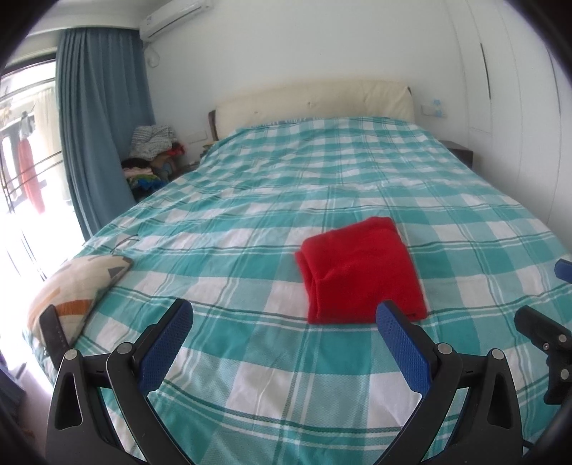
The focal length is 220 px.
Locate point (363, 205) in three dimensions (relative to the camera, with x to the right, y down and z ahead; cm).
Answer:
(21.8, -8.9, 57.5)

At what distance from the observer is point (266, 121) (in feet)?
5.00

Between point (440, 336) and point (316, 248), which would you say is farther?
point (316, 248)

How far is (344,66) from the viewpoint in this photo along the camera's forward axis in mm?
1324

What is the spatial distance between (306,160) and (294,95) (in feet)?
2.44

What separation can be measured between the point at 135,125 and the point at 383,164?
2.33 m

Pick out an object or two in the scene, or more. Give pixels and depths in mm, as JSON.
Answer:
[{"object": "folded red fleece garment", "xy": [361, 272], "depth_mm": 335}, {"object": "teal-and-white checked bedspread", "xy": [250, 215], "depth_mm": 648}]

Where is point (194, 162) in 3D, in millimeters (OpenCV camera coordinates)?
(-916, -775, 2061)

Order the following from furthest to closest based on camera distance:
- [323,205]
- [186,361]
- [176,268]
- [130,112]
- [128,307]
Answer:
[130,112], [323,205], [176,268], [128,307], [186,361]

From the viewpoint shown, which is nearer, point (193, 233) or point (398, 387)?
point (398, 387)

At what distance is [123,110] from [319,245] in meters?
2.36

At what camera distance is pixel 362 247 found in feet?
1.28

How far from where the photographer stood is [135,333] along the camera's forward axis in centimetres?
32.7

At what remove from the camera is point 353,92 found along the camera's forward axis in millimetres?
1317

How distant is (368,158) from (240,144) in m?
0.93

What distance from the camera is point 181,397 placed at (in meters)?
0.21

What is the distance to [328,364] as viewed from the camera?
0.25m

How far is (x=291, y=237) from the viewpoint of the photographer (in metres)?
0.50
